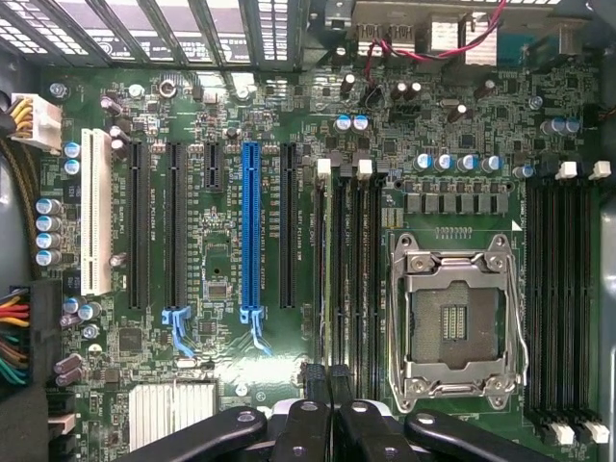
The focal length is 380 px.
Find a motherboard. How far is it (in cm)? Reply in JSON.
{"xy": [274, 226], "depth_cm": 21.5}
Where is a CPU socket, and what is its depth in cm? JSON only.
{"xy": [454, 317], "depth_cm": 21.8}
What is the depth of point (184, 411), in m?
0.203
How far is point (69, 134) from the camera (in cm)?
20.7
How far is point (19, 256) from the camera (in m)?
0.200
